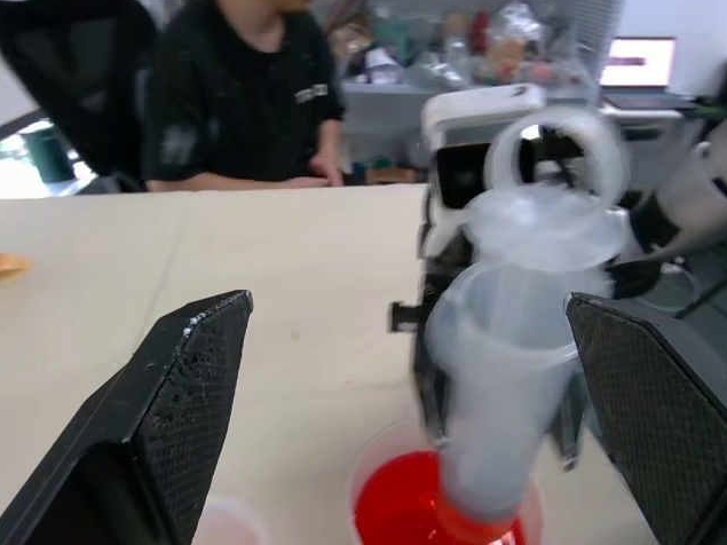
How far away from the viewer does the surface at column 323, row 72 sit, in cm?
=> 95.3 cm
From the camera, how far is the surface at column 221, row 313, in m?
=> 0.083 m
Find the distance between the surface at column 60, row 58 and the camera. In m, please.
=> 0.869 m
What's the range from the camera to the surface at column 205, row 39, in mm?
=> 821 mm
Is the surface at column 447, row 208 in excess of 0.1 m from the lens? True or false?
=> True
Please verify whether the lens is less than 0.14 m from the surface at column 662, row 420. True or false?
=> True
